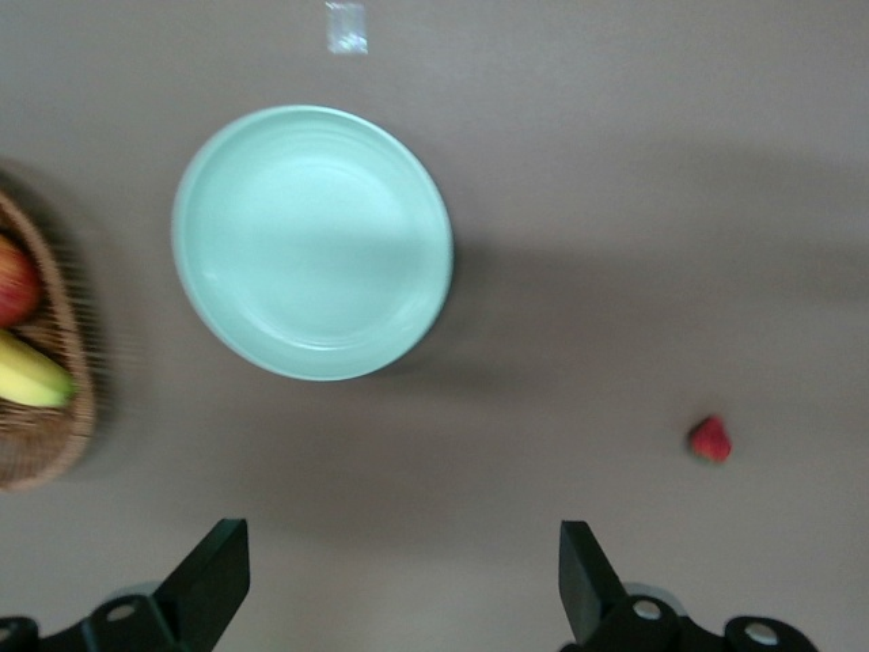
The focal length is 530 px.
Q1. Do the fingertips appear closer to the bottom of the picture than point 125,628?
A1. No.

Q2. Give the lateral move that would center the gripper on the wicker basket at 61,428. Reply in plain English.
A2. Roughly 30.7 cm left for the wicker basket at 61,428.

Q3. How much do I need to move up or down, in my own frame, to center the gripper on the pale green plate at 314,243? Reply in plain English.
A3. Shift 10.8 cm up to line up.

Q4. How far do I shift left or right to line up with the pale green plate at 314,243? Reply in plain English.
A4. 8.4 cm left, approximately.

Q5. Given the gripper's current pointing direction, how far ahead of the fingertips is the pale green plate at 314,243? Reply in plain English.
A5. Roughly 24.3 cm.

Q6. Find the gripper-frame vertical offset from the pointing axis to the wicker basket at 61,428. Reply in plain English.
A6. For the arm to point straight at the wicker basket at 61,428, its up/down shift in the tool frame is 4.3 cm down.

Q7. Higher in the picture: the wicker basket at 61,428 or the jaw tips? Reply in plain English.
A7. In the picture, the wicker basket at 61,428 appears higher than the jaw tips.

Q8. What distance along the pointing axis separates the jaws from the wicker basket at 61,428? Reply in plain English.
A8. Close to 27.1 cm.

